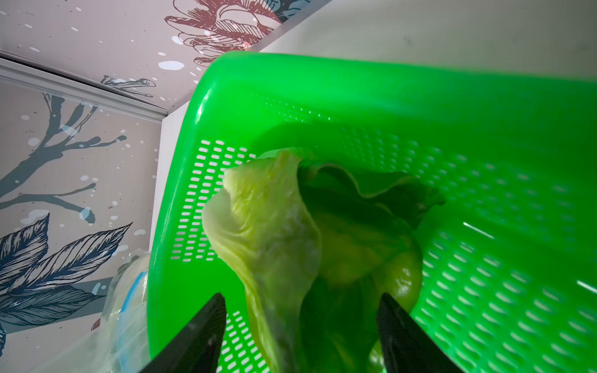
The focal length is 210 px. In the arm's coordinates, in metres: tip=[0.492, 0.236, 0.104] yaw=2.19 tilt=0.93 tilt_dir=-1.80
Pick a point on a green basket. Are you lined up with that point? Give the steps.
Green basket: at (494, 137)
Spot straight below the gripper: (376, 273)
Offset right in the picture: about 0.071 m
Offset up in the picture: about 0.053 m
Picture right, in the arm's axes = (cos(yaw), sin(yaw)) = (cos(2.19), sin(2.19)) = (-0.580, 0.814)
Picture up, in the arm's axes = (-sin(yaw), cos(yaw)) = (-0.814, -0.580)
Move = offset right * picture right + offset up * picture up = 0.071 * (-0.580, 0.814) + 0.053 * (-0.814, -0.580) = (-0.084, 0.027) m
Target = tip + move = (0.492, 0.236) + (-0.084, 0.027) = (0.408, 0.263) m
Length of the move = sqrt((-0.084)^2 + 0.027^2) = 0.088 m
Lined up (within 0.02 m)? 0.088 >= 0.02, so no
